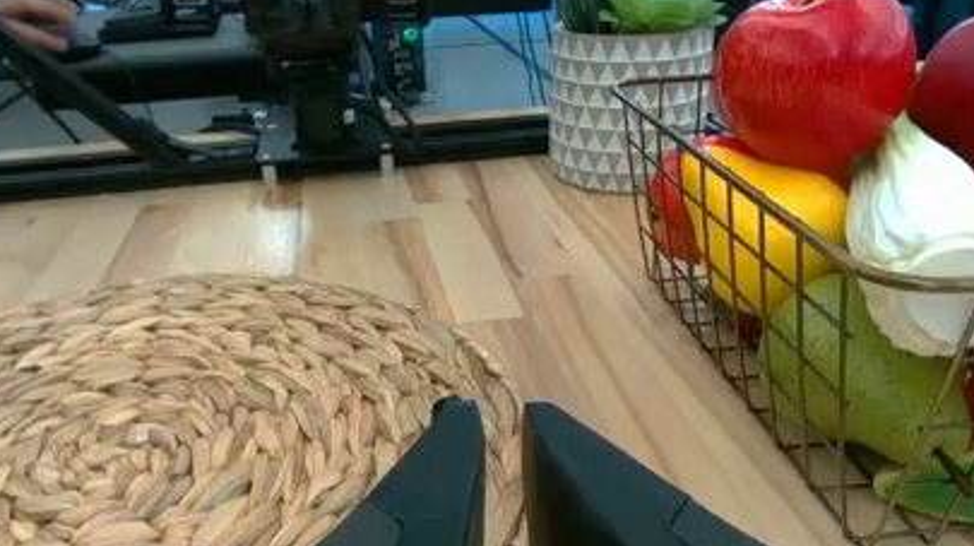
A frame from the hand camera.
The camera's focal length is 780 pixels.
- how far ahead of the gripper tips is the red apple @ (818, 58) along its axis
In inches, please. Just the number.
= 9.6
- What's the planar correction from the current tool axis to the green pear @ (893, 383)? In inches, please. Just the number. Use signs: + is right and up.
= (6.2, -3.0)
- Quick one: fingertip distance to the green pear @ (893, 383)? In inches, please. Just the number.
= 9.3
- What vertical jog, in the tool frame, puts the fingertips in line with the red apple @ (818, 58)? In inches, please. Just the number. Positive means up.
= 1.3
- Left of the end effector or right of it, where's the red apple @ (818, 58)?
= right
